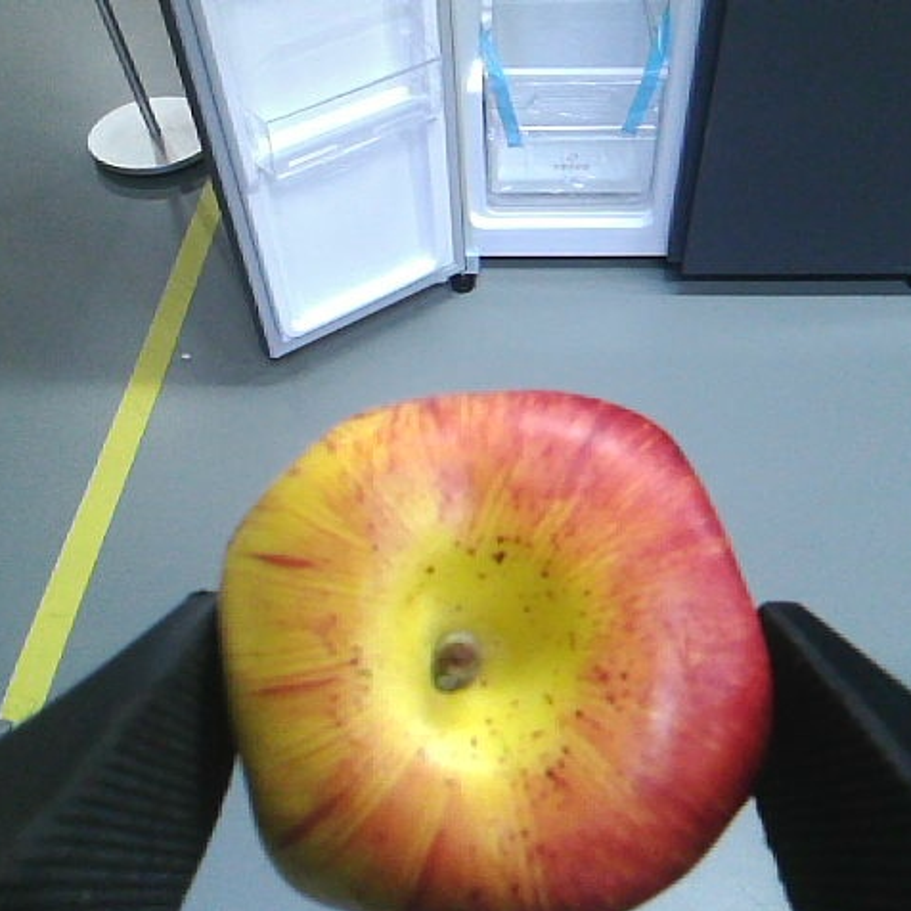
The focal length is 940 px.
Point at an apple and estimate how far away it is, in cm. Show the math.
Pixel: (496, 651)
Edge pixels: (224, 654), (766, 654)
Size in the image = 766 - 224 = 542 px
Real size ~ 6.0 cm
Depth = focal length * real size / size in the image = 940 * 6.0 / 542 = 10.4 cm
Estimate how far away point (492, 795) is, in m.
0.10
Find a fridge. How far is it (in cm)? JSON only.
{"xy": [395, 142], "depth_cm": 140.3}
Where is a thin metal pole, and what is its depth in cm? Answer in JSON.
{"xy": [148, 113], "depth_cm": 199.4}
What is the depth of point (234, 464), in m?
1.46
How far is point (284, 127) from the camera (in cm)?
126.2
